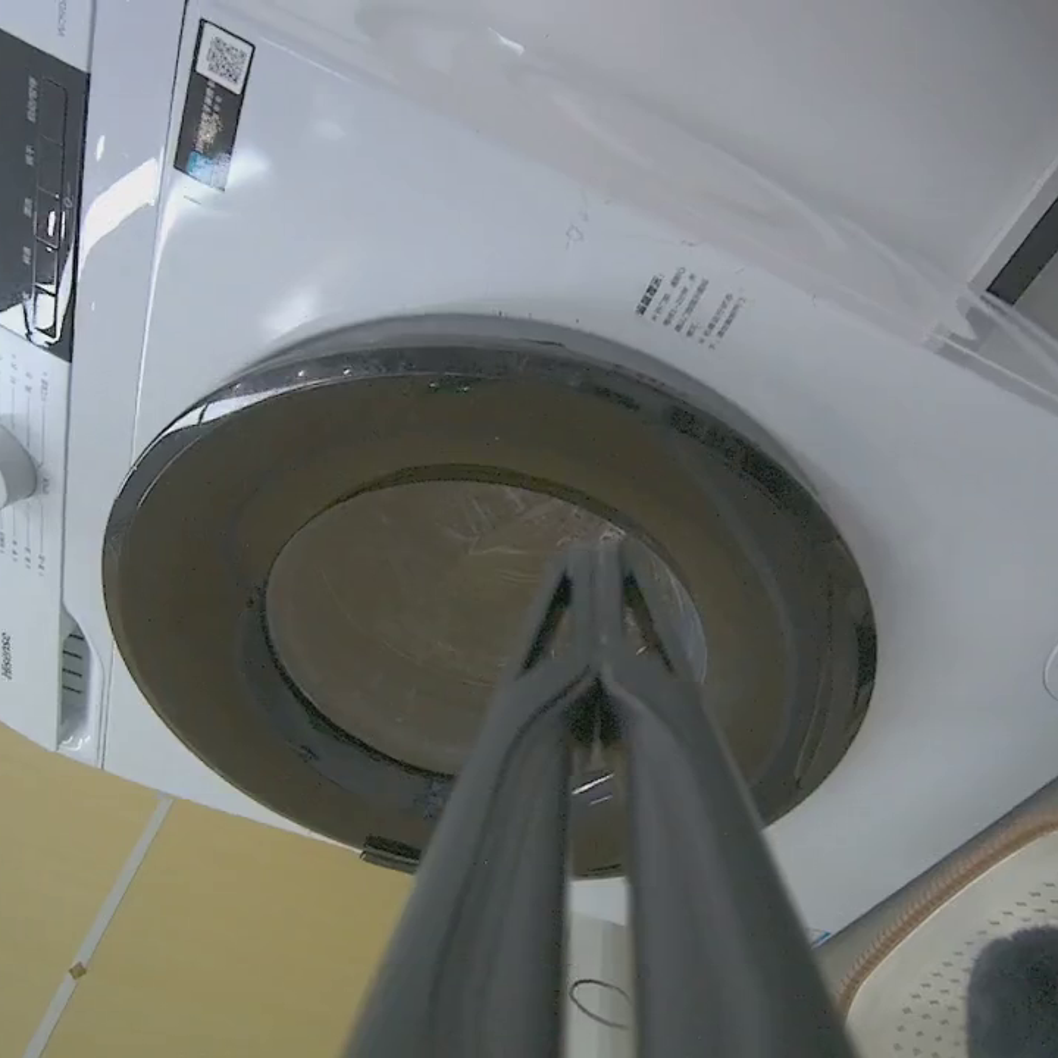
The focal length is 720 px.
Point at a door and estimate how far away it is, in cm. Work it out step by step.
Location: (206, 587)
Endpoints: (114, 632), (849, 551)
Size in the image = sqrt((849 - 114)^2 + (632 - 551)^2) = 739 px
Real size ≈ 45.0 cm
Distance = focal length * real size / size in the image = 720 * 45.0 / 739 = 43.8 cm
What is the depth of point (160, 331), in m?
0.378
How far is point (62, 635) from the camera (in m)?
0.532
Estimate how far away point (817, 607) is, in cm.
41.5
